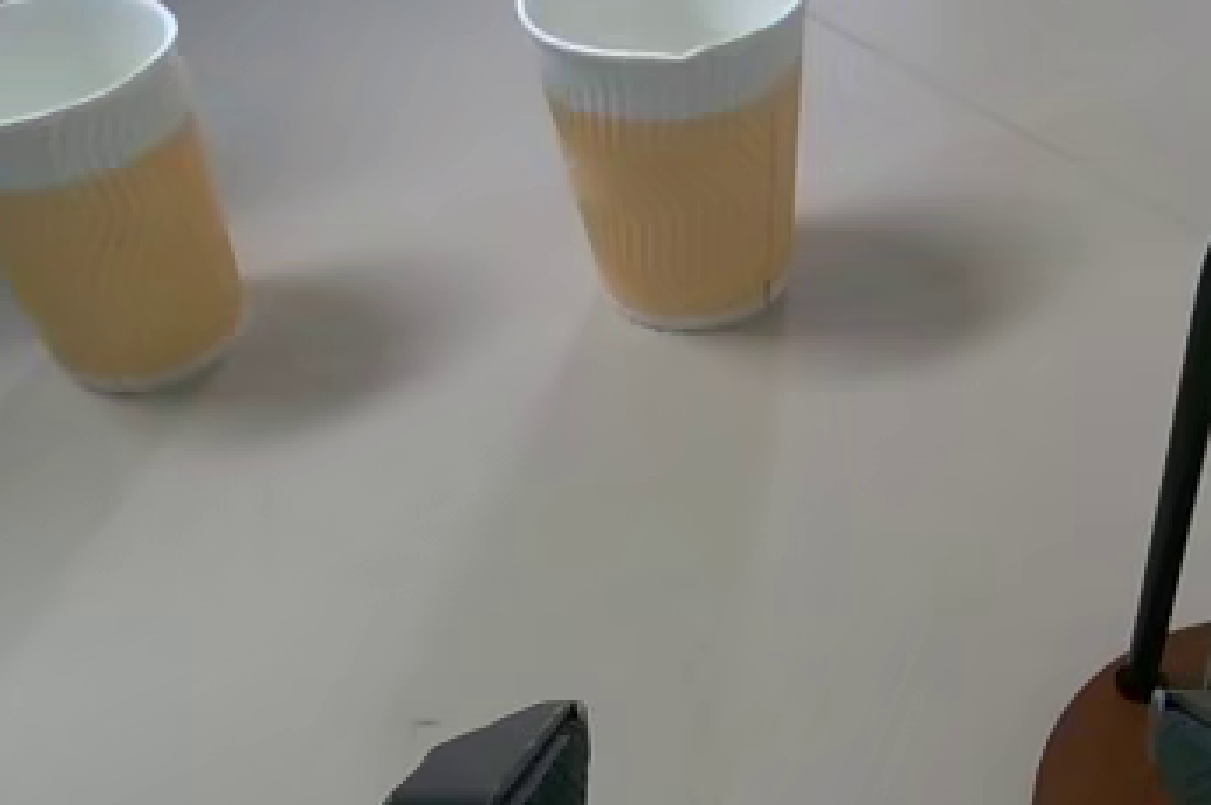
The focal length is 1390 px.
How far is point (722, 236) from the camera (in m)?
0.352
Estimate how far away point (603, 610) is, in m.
0.300
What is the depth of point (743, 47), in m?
0.317
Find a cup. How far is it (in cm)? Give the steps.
Location: (663, 26)
Edge pixels: (558, 126), (796, 126)
Apparent size = 796 − 558 = 238 px
Real size ≈ 5.9 cm
Distance from the camera = focal length × real size ÷ apparent size = 1390 × 5.9 ÷ 238 = 34.5 cm
